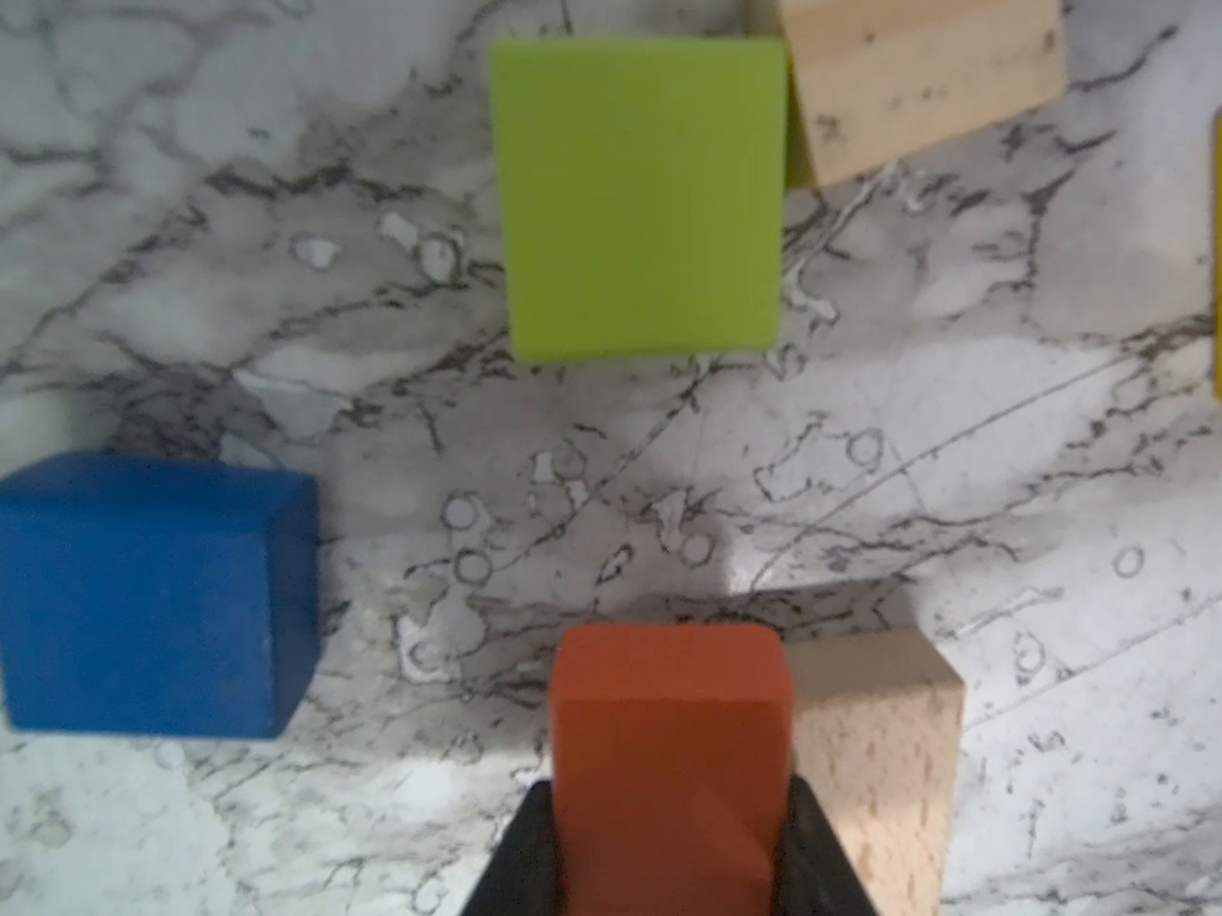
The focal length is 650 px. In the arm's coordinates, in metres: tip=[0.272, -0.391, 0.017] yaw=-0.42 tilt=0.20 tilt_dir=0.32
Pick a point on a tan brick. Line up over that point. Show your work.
Tan brick: at (878, 736)
Spot straight below the gripper: (650, 825)
Offset right in the picture ≈ 0.033 m
Offset up in the picture ≈ 0.012 m
Picture right, in the arm's axes = (cos(yaw), sin(yaw)) = (cos(-0.42), sin(-0.42)) = (0.913, -0.408)
Picture up, in the arm's axes = (-sin(yaw), cos(yaw)) = (0.408, 0.913)
Move = offset right · picture right + offset up · picture up = 0.033 · (0.913, -0.408) + 0.012 · (0.408, 0.913) = (0.035, -0.003) m
Goal = tip + move = (0.272, -0.391) + (0.035, -0.003) = (0.307, -0.394) m
Length of the move = √(0.035² + (-0.003)²) = 0.035 m
Already lined up (within 0.02 m)? 0.035 ≥ 0.02, so no
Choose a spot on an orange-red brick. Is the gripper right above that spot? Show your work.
Orange-red brick: at (667, 736)
Spot straight below the gripper: (650, 825)
Offset right in the picture ≈ 0.001 m
Offset up in the picture ≈ 0.022 m
Picture right, in the arm's axes = (cos(yaw), sin(yaw)) = (cos(-0.42), sin(-0.42)) = (0.913, -0.408)
Picture up, in the arm's axes = (-sin(yaw), cos(yaw)) = (0.408, 0.913)
Move = offset right · picture right + offset up · picture up = 0.001 · (0.913, -0.408) + 0.022 · (0.408, 0.913) = (0.010, 0.020) m
Goal = tip + move = (0.272, -0.391) + (0.010, 0.020) = (0.282, -0.371) m
Length of the move = √(0.010² + 0.020²) = 0.022 m
Lined up (within 0.02 m)? 0.022 ≥ 0.02, so no
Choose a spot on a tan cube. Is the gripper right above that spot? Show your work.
Tan cube: at (907, 4)
Spot straight below the gripper: (650, 825)
Offset right in the picture ≈ 0.027 m
Offset up in the picture ≈ 0.097 m
Picture right, in the arm's axes = (cos(yaw), sin(yaw)) = (cos(-0.42), sin(-0.42)) = (0.913, -0.408)
Picture up, in the arm's axes = (-sin(yaw), cos(yaw)) = (0.408, 0.913)
Move = offset right · picture right + offset up · picture up = 0.027 · (0.913, -0.408) + 0.097 · (0.408, 0.913) = (0.064, 0.078) m
Goal = tip + move = (0.272, -0.391) + (0.064, 0.078) = (0.336, -0.313) m
Length of the move = √(0.064² + 0.078²) = 0.101 m
Lined up (within 0.02 m)? 0.101 ≥ 0.02, so no
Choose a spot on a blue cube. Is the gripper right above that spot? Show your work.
Blue cube: at (144, 596)
Spot straight below the gripper: (650, 825)
Offset right in the picture ≈ -0.058 m
Offset up in the picture ≈ 0.040 m
Picture right, in the arm's axes = (cos(yaw), sin(yaw)) = (cos(-0.42), sin(-0.42)) = (0.913, -0.408)
Picture up, in the arm's axes = (-sin(yaw), cos(yaw)) = (0.408, 0.913)
Move = offset right · picture right + offset up · picture up = -0.058 · (0.913, -0.408) + 0.040 · (0.408, 0.913) = (-0.037, 0.060) m
Goal = tip + move = (0.272, -0.391) + (-0.037, 0.060) = (0.235, -0.331) m
Length of the move = √((-0.037)² + 0.060²) = 0.070 m
Lined up (within 0.02 m)? 0.070 ≥ 0.02, so no
